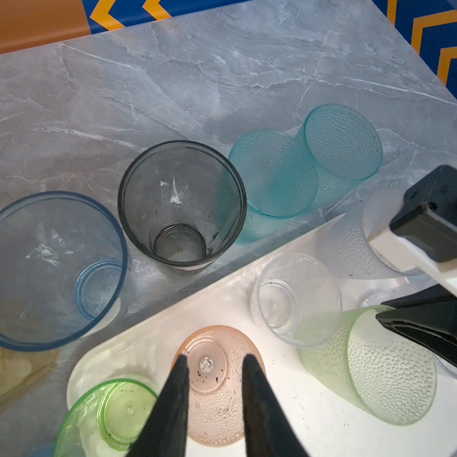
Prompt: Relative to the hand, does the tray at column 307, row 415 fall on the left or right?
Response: Right, as far as I can tell.

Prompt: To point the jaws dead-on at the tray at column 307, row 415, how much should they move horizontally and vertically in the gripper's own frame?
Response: Move the gripper 9.4 centimetres right and 19.4 centimetres down.

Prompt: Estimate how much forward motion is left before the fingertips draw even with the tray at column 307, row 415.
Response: About 9.0 centimetres along the axis.

